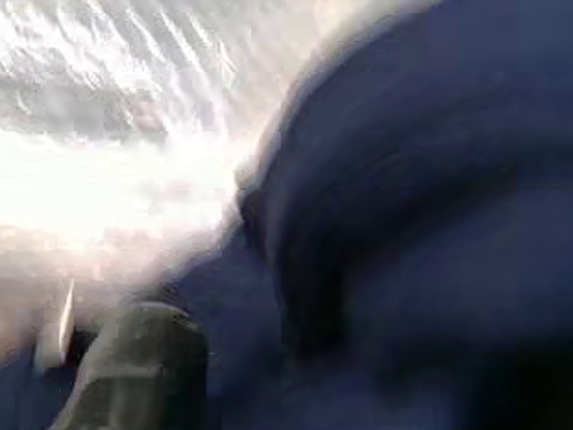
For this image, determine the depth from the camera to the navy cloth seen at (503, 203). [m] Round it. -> 0.07
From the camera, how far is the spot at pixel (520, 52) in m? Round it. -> 0.08
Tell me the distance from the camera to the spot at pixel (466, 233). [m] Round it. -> 0.08
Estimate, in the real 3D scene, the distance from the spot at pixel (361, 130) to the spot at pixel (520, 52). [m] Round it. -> 0.02
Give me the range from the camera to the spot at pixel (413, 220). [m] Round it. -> 0.08
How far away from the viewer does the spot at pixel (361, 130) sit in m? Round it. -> 0.08
